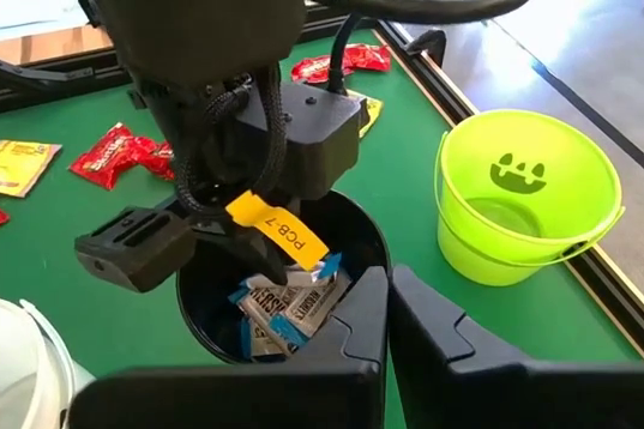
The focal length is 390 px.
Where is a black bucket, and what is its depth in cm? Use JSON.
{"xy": [335, 216], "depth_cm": 32.4}
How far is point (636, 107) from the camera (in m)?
1.896
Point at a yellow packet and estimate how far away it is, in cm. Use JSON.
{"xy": [6, 171], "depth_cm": 44.8}
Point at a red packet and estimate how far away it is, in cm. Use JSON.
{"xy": [100, 165], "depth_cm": 45.4}
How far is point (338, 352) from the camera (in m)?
0.060
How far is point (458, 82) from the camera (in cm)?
198.9
